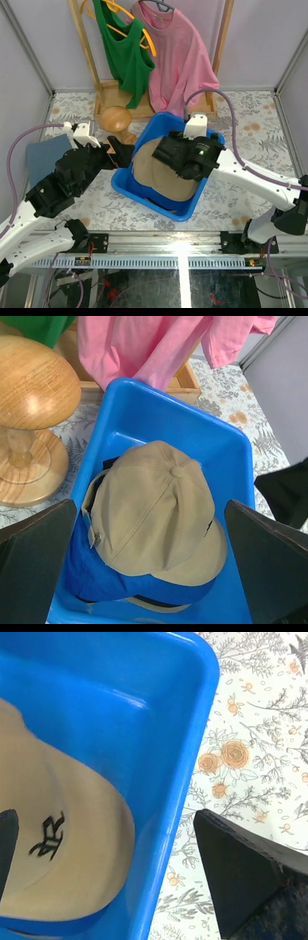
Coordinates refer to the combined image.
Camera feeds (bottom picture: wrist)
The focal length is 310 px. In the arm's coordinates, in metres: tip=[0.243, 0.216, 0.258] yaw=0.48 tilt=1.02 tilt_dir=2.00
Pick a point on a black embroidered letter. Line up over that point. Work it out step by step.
Black embroidered letter: at (46, 836)
Spot straight below the gripper: (96, 822)
Gap right in the picture ~ -0.042 m
Gap up in the picture ~ -0.012 m
Picture right, in the arm's axes = (cos(yaw), sin(yaw)) = (cos(0.48), sin(0.48)) = (0.887, 0.462)
Picture up, in the arm's axes = (-sin(yaw), cos(yaw)) = (-0.462, 0.887)
Move = gap right * picture right + gap up * picture up = -0.042 * (0.887, 0.462) + (-0.012) * (-0.462, 0.887) = (-0.032, -0.030) m
New position = tip + move = (0.243, 0.216) + (-0.032, -0.030) = (0.211, 0.186) m
Distance to move = sqrt((-0.032)**2 + (-0.030)**2) = 0.044 m
Lined up before the move (within 0.02 m)? 0.044 >= 0.02, so no
